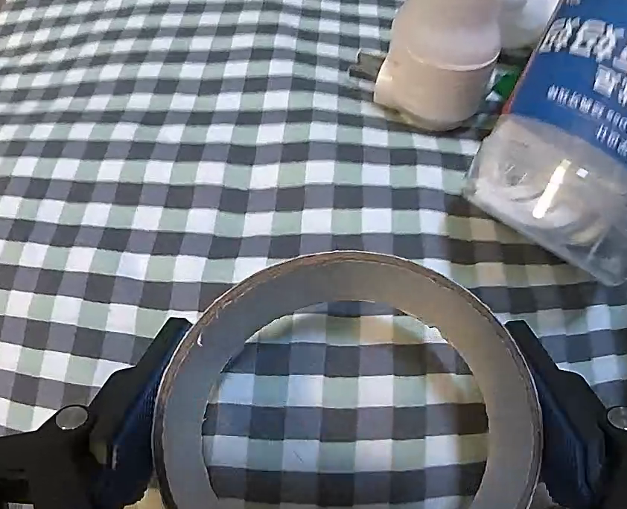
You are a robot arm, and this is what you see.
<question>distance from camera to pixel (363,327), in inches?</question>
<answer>5.4 in</answer>
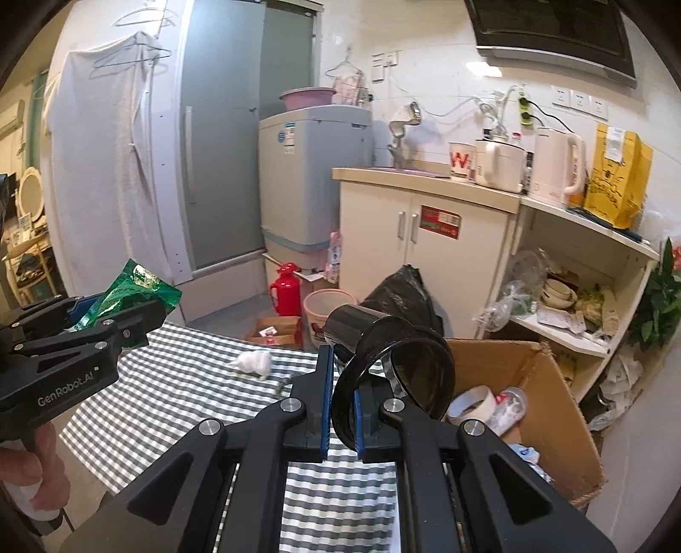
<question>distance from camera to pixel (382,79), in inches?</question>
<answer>43.2 in</answer>
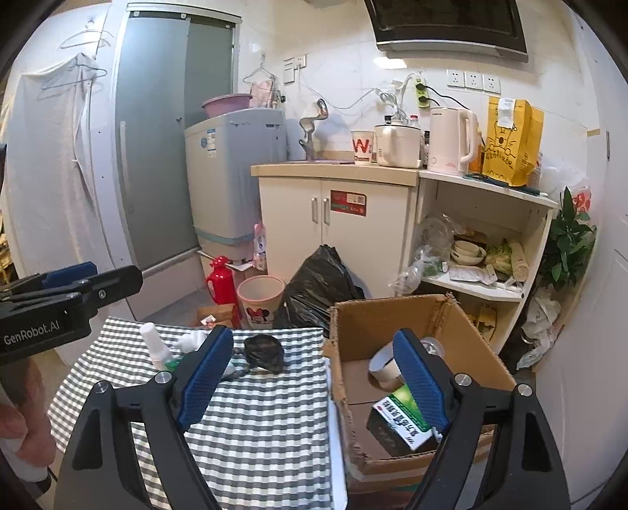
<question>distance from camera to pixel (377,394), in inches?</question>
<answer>14.9 in</answer>
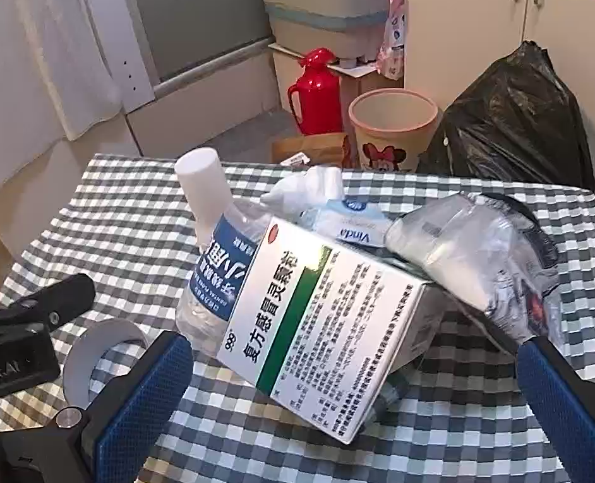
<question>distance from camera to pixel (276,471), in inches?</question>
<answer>7.9 in</answer>
